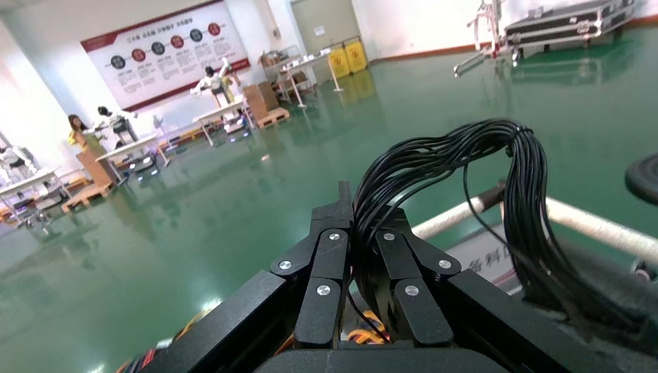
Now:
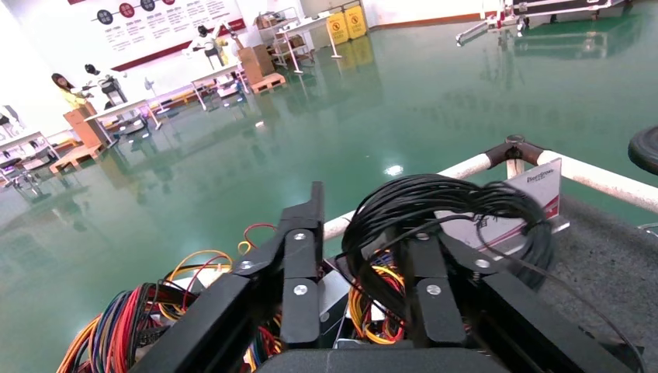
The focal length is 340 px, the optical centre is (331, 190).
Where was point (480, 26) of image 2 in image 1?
[476, 57]
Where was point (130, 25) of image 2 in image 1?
[141, 68]
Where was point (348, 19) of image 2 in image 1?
[349, 54]
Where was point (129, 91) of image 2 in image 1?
[139, 130]
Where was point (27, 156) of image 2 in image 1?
[40, 196]
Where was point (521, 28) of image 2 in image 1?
[515, 57]
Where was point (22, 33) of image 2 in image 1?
[41, 80]
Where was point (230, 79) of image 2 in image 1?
[236, 115]
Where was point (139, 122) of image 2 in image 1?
[148, 159]
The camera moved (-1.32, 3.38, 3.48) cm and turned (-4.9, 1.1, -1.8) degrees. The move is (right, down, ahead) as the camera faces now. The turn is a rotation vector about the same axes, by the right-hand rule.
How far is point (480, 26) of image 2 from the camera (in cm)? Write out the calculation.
In image 1: (476, 57)
Lens distortion: small
Corrected for the turn = (476, 57) rotated by (4.9, -1.1, 1.8) degrees = (478, 28)
Shift in x = 478 - 480 = -2 px, too small to triangulate
Depth by eye: about 721.4 cm
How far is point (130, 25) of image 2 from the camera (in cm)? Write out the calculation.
In image 1: (141, 68)
Lens distortion: small
Corrected for the turn = (141, 68) rotated by (4.9, -1.1, 1.8) degrees = (130, 26)
Shift in y = 26 - 25 = 1 px, too small to triangulate
Depth by eye: about 854.0 cm
